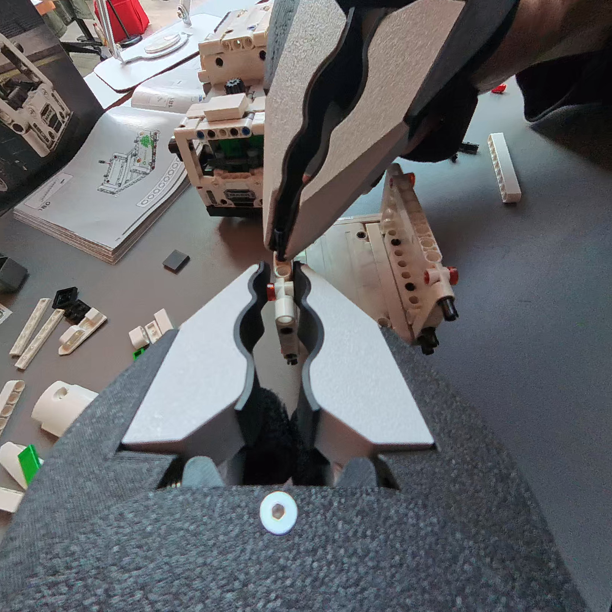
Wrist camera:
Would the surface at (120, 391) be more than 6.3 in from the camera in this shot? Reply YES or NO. NO.
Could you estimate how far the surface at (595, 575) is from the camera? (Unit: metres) Its depth is about 0.121 m.
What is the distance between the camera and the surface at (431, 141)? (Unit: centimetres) The camera is 13.8 cm from the surface at (431, 141).
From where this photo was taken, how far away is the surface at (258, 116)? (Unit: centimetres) 18.3 cm.
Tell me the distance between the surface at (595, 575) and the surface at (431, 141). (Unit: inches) ~7.0 in
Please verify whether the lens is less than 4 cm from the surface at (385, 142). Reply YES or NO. NO.
